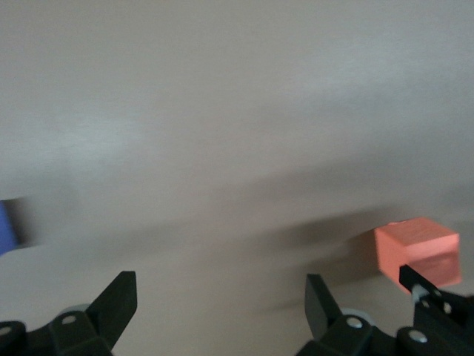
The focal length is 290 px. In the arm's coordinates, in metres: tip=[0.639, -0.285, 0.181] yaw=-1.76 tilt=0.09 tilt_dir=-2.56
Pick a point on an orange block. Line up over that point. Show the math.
Orange block: at (418, 242)
Going straight down, the gripper lands at: (221, 209)
Offset right in the image ≈ 0.209 m
Offset up in the image ≈ -0.028 m
Image right, in the arm's axes = (cos(yaw), sin(yaw)) = (cos(-1.76), sin(-1.76)) = (-0.188, -0.982)
Image up, in the arm's axes = (-sin(yaw), cos(yaw)) = (0.982, -0.188)
Move = offset right × image right + offset up × image up = 0.209 × (-0.188, -0.982) + (-0.028) × (0.982, -0.188) = (-0.067, -0.200) m
New position = tip + move = (0.639, -0.285) + (-0.067, -0.200) = (0.572, -0.485) m
Length of the move = √((-0.067)² + (-0.200)²) = 0.211 m
Already lined up (within 0.02 m)? 0.211 ≥ 0.02, so no
